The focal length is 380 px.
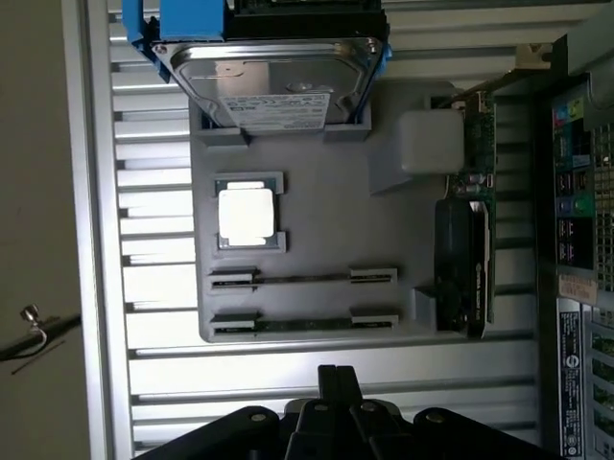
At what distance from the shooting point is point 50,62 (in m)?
1.18

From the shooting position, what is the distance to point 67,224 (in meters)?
1.19

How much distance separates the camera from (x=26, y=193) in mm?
1203

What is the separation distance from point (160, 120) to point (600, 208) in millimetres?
336

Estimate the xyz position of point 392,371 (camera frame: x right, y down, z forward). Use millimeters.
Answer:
(74, 117, 321)

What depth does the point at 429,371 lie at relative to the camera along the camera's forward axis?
0.32 meters

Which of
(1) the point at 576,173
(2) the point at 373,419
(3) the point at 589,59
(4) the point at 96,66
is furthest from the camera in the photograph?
(4) the point at 96,66

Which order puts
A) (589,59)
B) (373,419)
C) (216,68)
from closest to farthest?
(373,419), (216,68), (589,59)

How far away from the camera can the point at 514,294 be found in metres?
0.32

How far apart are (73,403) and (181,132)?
50.80 inches

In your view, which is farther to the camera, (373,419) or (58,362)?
(58,362)

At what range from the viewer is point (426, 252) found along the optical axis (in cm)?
30.8

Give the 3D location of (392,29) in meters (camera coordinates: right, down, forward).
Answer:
(0.073, -0.172, 0.314)

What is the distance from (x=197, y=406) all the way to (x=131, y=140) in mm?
233

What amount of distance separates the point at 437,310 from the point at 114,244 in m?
0.26

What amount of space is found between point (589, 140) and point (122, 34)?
36.8cm

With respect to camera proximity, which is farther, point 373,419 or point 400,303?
point 400,303

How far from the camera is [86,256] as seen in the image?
31.4 cm

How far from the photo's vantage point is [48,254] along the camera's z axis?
1.20 metres

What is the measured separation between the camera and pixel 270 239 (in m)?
0.30

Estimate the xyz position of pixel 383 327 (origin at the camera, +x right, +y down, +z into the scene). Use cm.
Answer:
(5.9, 7.1, 28.9)

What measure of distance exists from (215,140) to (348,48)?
14.6 cm

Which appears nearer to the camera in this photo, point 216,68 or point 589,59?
point 216,68
